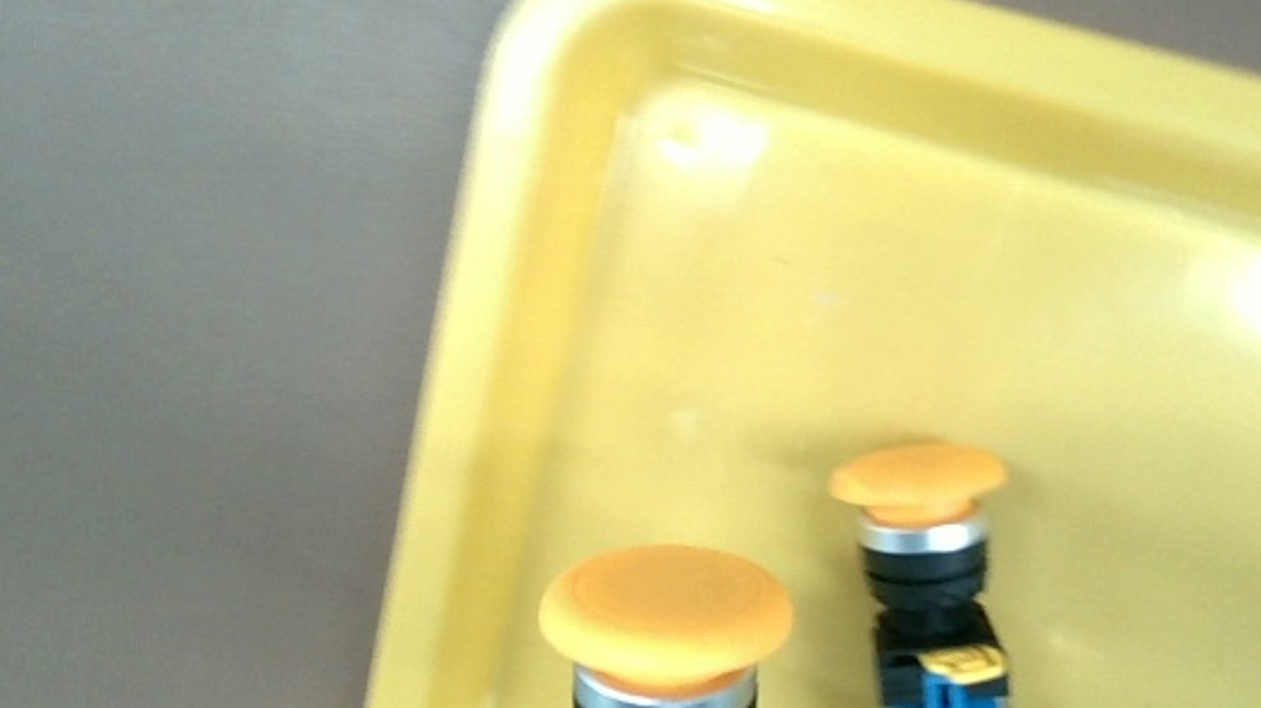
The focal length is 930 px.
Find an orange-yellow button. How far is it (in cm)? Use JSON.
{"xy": [661, 618], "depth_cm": 14.2}
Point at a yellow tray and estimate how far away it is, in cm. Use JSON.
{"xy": [799, 213], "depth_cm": 22.2}
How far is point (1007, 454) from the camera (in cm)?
22.9
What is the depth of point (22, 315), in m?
0.255
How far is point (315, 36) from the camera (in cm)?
22.9
